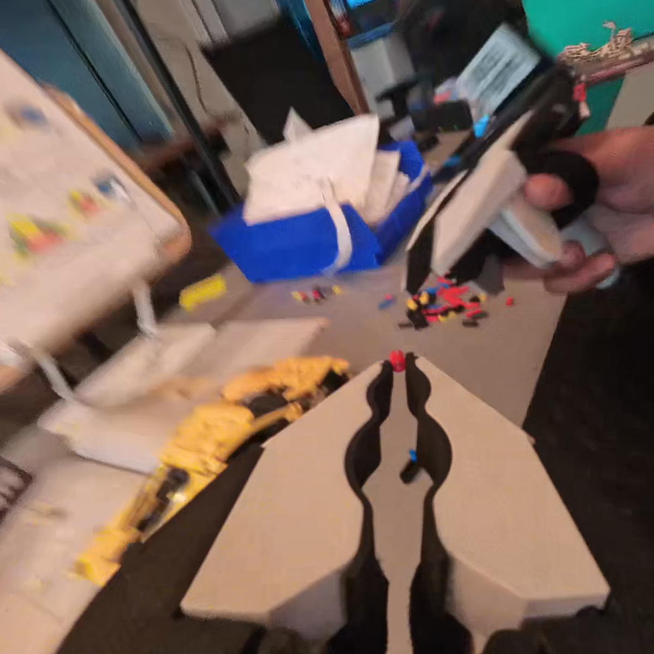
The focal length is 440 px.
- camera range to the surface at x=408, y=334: 47.1 centimetres
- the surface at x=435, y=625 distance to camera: 21.5 centimetres
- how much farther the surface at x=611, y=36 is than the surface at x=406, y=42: 78.3 centimetres
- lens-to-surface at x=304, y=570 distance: 6.5 centimetres
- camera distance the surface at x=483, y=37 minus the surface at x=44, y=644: -7.2 centimetres
